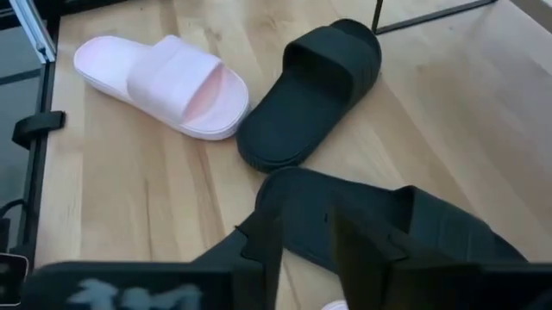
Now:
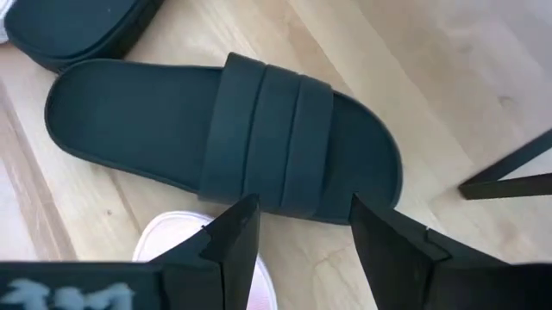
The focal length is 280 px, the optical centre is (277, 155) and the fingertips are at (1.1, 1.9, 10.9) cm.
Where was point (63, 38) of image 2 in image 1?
[273, 147]
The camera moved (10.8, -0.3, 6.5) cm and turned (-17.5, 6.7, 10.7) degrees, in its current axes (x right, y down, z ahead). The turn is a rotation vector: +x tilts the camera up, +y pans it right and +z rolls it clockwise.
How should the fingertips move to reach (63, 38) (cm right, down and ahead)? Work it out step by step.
In image 1: (273, 147)
Lens distortion: small
With the camera's turn undone = (273, 147) rotated by (17.5, -6.7, -10.7) degrees = (229, 62)
Shift in x = 229 − 63 = 166 px
Pixels from centre = 229 − 277 = -48 px
Depth = (focal length × move right − pixels from centre × move ahead) / shift = (280 × 10.8 − (-48) × 6.5) / 166 = (3024 − (-312)) / 166 = 3336 / 166 = 20.1 cm
Right of the camera ≈ -15.6 cm
Down from the camera ≈ -8.6 cm
From the fingertips = (right, down, depth) − fingertips = (-15.6, -8.6, 20.1) − (1.1, 1.9, 10.9) = (-16.7, -10.5, 9.2) cm
Would closing now pinch that exact spot? no
